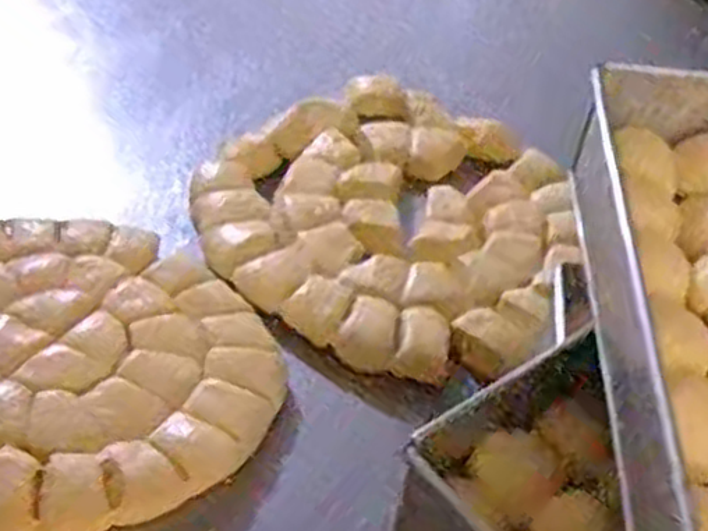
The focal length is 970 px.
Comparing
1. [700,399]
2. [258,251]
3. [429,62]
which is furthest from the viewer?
[429,62]

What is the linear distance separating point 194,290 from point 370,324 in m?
0.124

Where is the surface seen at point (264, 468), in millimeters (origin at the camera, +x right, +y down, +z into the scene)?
(-55, 124, 589)

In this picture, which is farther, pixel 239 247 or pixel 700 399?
pixel 239 247

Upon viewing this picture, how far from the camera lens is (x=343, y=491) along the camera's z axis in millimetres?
580

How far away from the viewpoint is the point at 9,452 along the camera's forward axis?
1.806ft

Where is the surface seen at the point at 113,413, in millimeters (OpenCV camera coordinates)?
(-148, 91, 586)

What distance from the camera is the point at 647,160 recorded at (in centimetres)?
50.3

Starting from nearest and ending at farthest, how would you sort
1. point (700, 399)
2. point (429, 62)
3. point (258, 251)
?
point (700, 399), point (258, 251), point (429, 62)

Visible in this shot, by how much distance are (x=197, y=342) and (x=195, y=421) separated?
0.060m

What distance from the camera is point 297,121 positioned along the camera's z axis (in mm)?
827

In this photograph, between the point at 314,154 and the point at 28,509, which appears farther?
the point at 314,154

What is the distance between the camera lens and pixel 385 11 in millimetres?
1793

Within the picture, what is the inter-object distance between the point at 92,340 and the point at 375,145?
31.3cm

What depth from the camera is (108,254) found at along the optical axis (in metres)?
0.675

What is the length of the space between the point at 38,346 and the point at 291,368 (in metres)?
0.165

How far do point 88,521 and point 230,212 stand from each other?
282 millimetres

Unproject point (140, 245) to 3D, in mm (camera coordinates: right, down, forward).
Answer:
(-156, -14, 699)

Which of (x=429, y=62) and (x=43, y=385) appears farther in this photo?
(x=429, y=62)

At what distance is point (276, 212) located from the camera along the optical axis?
74.6cm

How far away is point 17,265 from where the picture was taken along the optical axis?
2.169 feet

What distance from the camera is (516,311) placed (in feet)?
2.278

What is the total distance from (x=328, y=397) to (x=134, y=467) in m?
0.134
